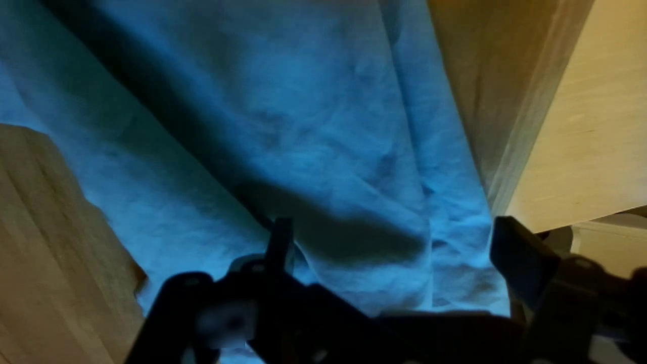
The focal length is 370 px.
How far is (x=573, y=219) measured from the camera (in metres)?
0.58

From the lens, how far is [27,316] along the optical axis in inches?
14.12

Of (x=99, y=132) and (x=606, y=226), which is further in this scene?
(x=606, y=226)

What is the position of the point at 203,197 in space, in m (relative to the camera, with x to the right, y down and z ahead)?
(-0.052, 0.006, 0.159)

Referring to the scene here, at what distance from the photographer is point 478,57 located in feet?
0.47

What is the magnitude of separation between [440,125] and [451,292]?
0.09 meters

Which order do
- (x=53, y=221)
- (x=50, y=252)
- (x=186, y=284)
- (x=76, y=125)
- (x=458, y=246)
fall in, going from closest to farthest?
1. (x=186, y=284)
2. (x=76, y=125)
3. (x=458, y=246)
4. (x=53, y=221)
5. (x=50, y=252)

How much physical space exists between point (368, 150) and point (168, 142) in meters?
0.08

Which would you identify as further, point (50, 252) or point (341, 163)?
point (50, 252)

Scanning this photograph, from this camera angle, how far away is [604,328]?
4.45 inches

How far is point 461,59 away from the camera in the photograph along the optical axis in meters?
0.14

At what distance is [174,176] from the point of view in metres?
0.15

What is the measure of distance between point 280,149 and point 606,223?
1.03 meters

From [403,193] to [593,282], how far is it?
0.07 meters

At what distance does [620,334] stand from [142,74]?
0.636 feet

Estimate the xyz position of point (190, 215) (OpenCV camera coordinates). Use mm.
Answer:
(-58, 13, 158)

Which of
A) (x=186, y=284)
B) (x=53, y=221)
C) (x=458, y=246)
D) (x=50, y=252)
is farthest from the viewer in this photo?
(x=50, y=252)

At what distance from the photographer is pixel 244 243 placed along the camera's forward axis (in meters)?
0.17

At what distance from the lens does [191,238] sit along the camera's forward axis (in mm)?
161

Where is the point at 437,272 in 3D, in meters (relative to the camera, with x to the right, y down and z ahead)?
(0.057, 0.045, 0.189)

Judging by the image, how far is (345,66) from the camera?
0.446 ft

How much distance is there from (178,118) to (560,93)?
1.600ft

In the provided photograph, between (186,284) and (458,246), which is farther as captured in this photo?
(458,246)
